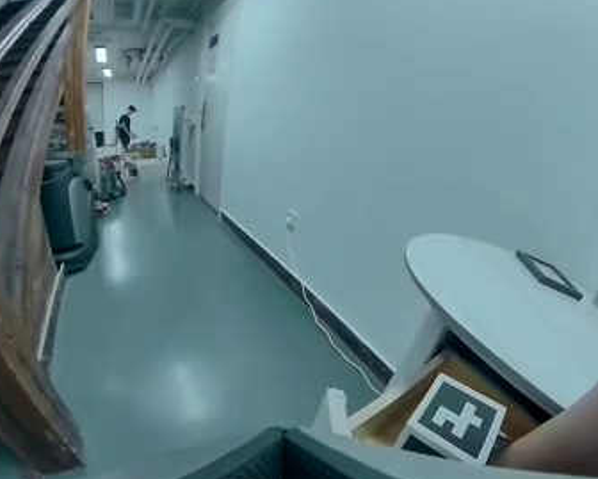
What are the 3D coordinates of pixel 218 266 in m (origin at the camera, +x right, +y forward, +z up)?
(-0.536, 1.726, -0.167)

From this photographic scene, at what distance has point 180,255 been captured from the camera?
5.852ft

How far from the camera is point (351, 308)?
1.209m

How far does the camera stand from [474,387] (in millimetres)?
343

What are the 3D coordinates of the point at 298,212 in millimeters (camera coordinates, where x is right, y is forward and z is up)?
(-4, 1508, 149)

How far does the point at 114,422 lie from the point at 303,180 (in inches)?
54.12

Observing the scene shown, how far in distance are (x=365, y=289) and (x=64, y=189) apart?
1683 millimetres

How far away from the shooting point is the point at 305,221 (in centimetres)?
146.2

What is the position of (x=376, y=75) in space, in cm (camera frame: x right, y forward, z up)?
(30.3, 100.7, 64.8)

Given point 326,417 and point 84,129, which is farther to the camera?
point 84,129

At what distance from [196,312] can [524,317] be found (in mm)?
1302

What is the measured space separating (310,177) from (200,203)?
6.289 feet

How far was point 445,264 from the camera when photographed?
15.54 inches

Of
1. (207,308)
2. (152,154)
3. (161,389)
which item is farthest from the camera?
(152,154)

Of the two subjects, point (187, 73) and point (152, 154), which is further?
point (152, 154)

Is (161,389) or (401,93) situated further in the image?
(401,93)

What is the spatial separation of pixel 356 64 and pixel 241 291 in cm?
126.3

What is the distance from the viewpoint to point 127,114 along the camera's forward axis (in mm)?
3317

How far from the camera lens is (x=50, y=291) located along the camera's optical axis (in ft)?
3.294

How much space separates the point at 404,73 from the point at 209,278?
1411 millimetres

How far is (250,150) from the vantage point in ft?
6.372

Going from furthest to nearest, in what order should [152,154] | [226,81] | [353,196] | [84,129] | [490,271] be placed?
[152,154] > [226,81] > [84,129] > [353,196] > [490,271]

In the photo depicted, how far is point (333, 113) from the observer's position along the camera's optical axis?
1220 millimetres
